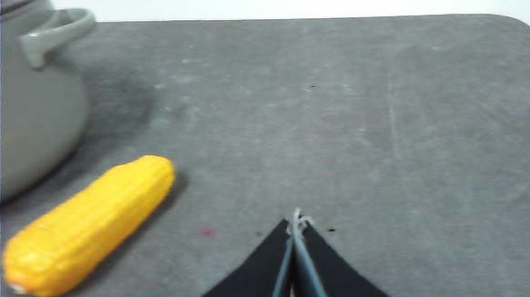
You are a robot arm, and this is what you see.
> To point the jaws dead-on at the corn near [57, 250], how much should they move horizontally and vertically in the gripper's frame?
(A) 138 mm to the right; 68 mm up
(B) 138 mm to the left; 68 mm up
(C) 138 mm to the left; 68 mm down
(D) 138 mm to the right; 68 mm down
C
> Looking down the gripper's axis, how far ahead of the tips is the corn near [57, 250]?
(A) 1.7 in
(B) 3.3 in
B
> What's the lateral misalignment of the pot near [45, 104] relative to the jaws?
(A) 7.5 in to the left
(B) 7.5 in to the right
A
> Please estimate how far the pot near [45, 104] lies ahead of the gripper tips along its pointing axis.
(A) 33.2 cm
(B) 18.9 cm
B
